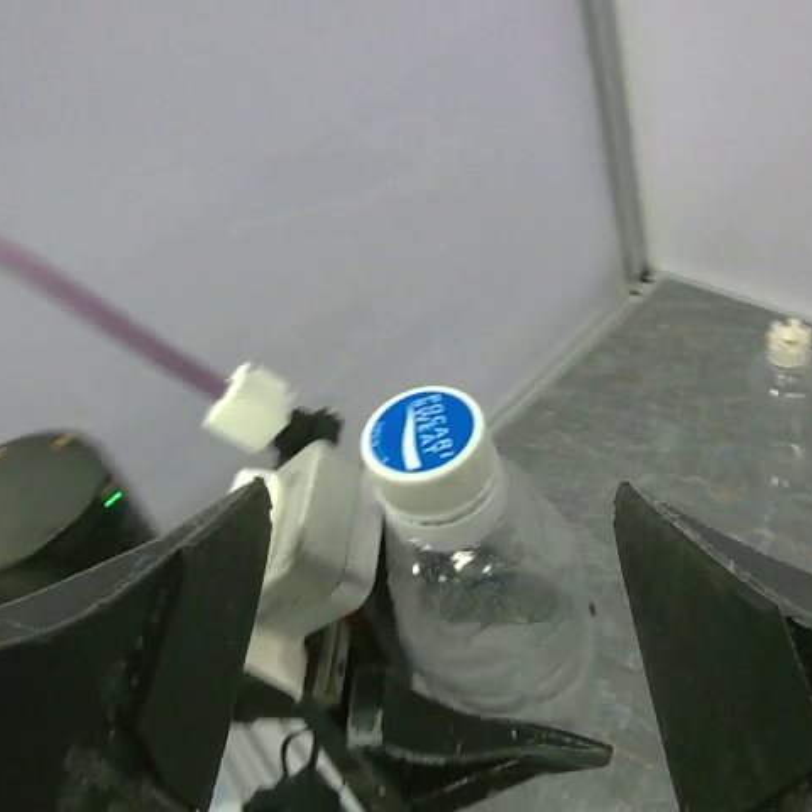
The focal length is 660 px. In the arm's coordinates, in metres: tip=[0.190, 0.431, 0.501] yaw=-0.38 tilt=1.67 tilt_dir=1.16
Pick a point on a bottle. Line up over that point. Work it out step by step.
Bottle: pixel (489, 592)
Spot straight below the gripper: (441, 499)
Offset right in the image: about 0.000 m
Offset up in the image: about -0.002 m
Image right, in the arm's axes = (cos(yaw), sin(yaw)) = (cos(-0.38), sin(-0.38)) = (0.929, -0.371)
Image up, in the arm's axes = (-sin(yaw), cos(yaw)) = (0.371, 0.929)
Move = offset right * image right + offset up * image up = 0.000 * (0.929, -0.371) + (-0.002) * (0.371, 0.929) = (-0.001, -0.002) m
New position = tip + move = (0.190, 0.431) + (-0.001, -0.002) = (0.189, 0.429) m
Length of the move = sqrt((-0.001)^2 + (-0.002)^2) = 0.002 m
Already lined up (within 0.02 m)? 0.002 < 0.02, so yes
